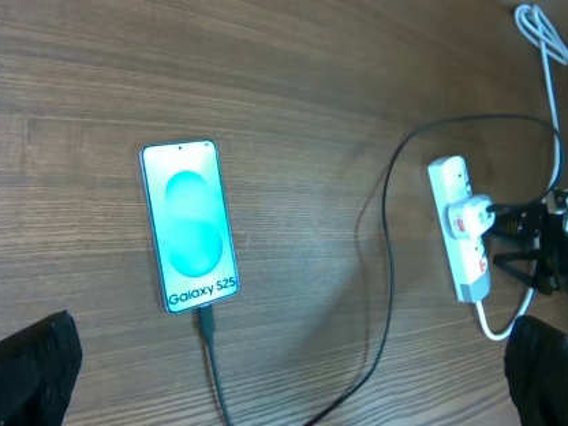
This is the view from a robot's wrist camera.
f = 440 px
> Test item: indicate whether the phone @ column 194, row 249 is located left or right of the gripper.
It's left for the phone @ column 194, row 249.
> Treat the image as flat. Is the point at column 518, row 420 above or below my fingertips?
In the image, the point at column 518, row 420 is below the fingertips.
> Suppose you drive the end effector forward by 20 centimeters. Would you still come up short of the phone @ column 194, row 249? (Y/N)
Y.
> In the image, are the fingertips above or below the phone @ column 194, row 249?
The fingertips appear below the phone @ column 194, row 249 in the image.
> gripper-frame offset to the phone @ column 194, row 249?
Move the gripper 9.2 centimeters to the left, 15.1 centimeters down and 25.0 centimeters forward.
